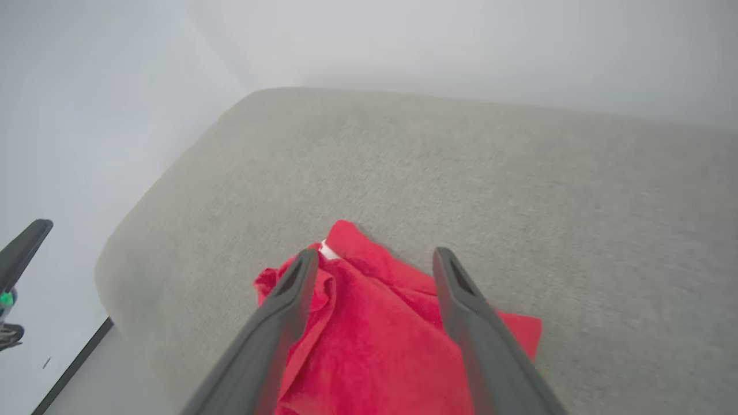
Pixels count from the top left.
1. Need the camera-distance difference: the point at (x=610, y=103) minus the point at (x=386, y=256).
approx. 169 mm
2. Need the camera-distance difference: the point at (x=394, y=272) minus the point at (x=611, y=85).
approx. -162 mm
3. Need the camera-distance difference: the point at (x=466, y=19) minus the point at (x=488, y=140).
approx. 112 mm
